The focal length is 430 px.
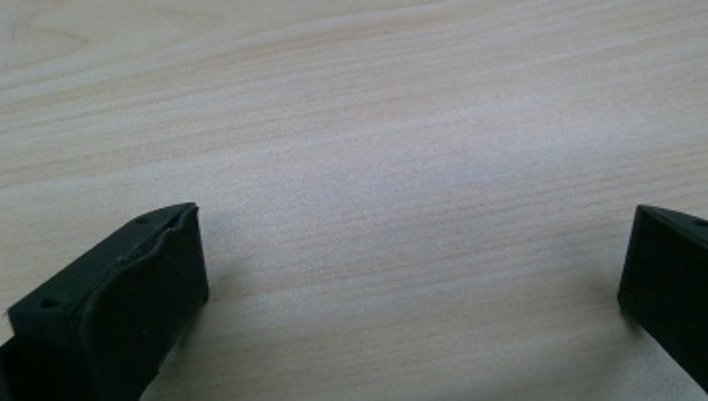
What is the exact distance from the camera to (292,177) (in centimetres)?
11.1

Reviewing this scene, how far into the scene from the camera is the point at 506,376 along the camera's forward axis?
89 mm

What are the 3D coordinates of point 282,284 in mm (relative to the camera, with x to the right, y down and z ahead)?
(-16, 19, 100)

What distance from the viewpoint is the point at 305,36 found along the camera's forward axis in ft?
0.433

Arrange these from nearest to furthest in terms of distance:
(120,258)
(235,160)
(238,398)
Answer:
(120,258), (238,398), (235,160)

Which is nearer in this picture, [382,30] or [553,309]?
[553,309]

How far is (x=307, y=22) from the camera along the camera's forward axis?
13.5 centimetres

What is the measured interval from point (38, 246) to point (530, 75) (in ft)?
0.451

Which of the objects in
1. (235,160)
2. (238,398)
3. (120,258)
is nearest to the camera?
(120,258)

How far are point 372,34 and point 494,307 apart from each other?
0.288 feet

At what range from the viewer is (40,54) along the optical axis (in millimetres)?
133

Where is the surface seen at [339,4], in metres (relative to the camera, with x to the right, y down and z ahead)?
(-0.005, -0.063, 0.137)

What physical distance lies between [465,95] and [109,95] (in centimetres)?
10.2

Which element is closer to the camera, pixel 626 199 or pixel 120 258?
pixel 120 258

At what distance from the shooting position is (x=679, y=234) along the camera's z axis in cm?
6.8

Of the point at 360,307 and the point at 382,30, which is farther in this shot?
the point at 382,30

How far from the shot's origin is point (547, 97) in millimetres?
119

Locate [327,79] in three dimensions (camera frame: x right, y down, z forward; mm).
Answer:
(-8, -35, 124)

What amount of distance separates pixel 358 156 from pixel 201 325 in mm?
55

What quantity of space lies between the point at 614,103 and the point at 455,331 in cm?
8.0

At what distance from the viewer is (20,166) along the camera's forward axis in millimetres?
117

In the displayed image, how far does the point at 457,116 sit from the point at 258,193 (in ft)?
0.188

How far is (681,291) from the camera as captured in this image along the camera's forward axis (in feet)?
0.225
